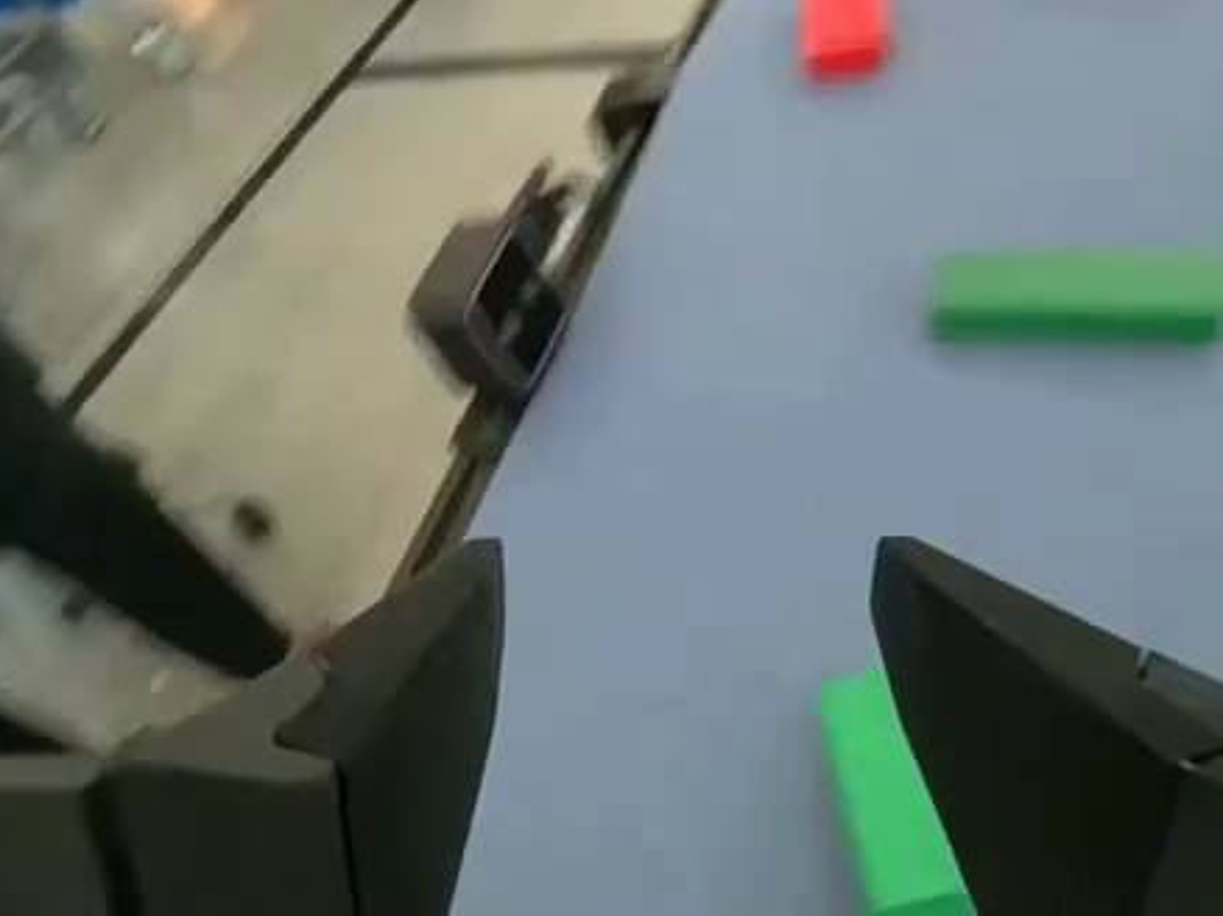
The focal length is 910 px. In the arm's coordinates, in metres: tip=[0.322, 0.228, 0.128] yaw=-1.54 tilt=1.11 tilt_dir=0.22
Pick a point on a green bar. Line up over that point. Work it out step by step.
Green bar: pixel (1079, 300)
Spot straight below the gripper: (841, 836)
Error right in the picture ≈ 0.089 m
Error up in the picture ≈ 0.133 m
Picture right, in the arm's axes = (cos(yaw), sin(yaw)) = (cos(-1.54), sin(-1.54)) = (0.031, -1.000)
Picture up, in the arm's axes = (-sin(yaw), cos(yaw)) = (1.000, 0.031)
Move = error right * picture right + error up * picture up = 0.089 * (0.031, -1.000) + 0.133 * (1.000, 0.031) = (0.136, -0.085) m
Target = tip + move = (0.322, 0.228) + (0.136, -0.085) = (0.458, 0.143) m
Length of the move = sqrt(0.136^2 + (-0.085)^2) = 0.160 m
Already lined up (within 0.02 m)? 0.160 >= 0.02, so no
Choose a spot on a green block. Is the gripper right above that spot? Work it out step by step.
Green block: pixel (886, 805)
Spot straight below the gripper: (841, 836)
Error right in the picture ≈ 0.010 m
Error up in the picture ≈ 0.005 m
Picture right, in the arm's axes = (cos(yaw), sin(yaw)) = (cos(-1.54), sin(-1.54)) = (0.031, -1.000)
Picture up, in the arm's axes = (-sin(yaw), cos(yaw)) = (1.000, 0.031)
Move = error right * picture right + error up * picture up = 0.010 * (0.031, -1.000) + 0.005 * (1.000, 0.031) = (0.005, -0.010) m
Target = tip + move = (0.322, 0.228) + (0.005, -0.010) = (0.327, 0.218) m
Length of the move = sqrt(0.005^2 + (-0.010)^2) = 0.011 m
Lined up (within 0.02 m)? 0.011 < 0.02, so yes
